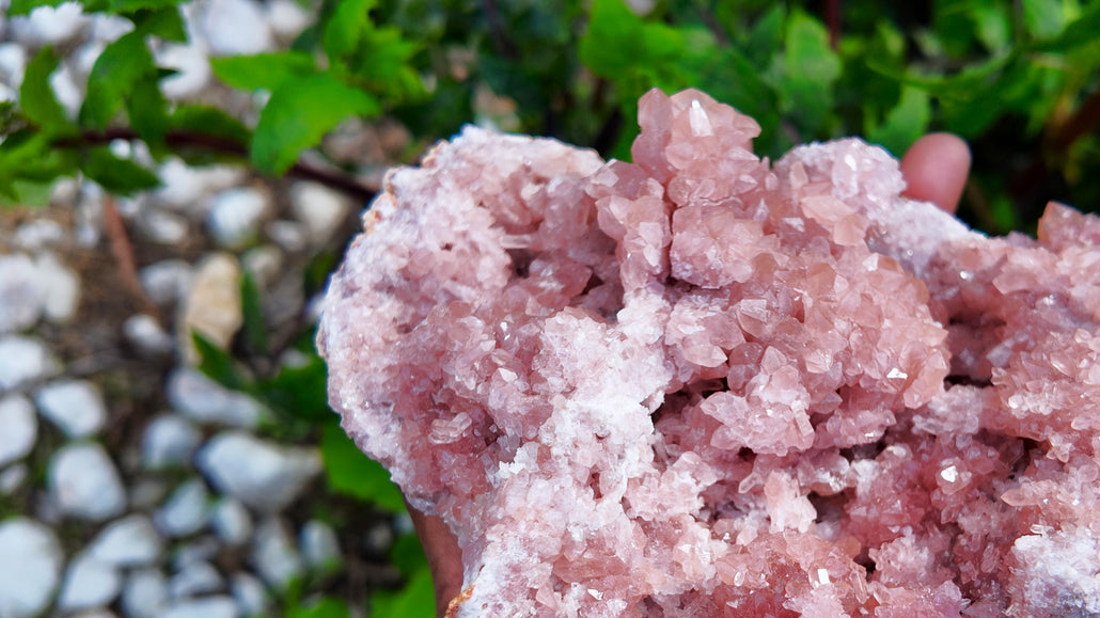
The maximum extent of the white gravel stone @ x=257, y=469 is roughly 0.046 m.
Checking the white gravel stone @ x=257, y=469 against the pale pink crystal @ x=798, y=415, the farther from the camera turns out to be the white gravel stone.
